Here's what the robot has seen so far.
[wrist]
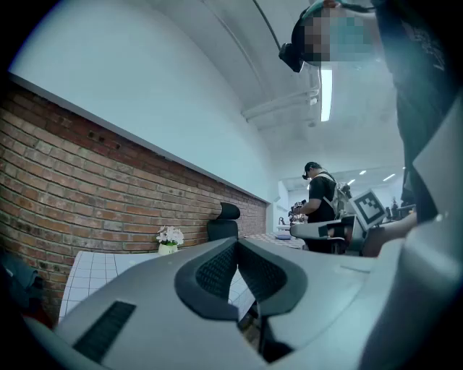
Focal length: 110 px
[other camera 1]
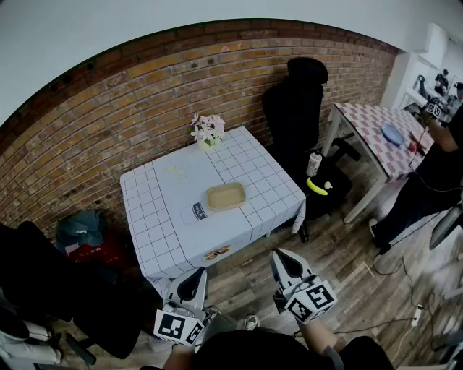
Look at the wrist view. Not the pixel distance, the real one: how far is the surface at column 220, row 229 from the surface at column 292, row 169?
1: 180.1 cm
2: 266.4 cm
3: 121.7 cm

2

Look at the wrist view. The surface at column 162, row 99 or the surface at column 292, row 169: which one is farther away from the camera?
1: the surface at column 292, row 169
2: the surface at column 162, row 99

1

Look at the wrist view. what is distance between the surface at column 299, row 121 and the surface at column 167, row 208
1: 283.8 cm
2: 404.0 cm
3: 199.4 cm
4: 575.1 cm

1

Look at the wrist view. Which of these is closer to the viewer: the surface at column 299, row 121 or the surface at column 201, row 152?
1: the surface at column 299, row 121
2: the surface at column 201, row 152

2

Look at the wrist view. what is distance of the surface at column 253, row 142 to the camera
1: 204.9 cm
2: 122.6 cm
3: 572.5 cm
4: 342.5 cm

1

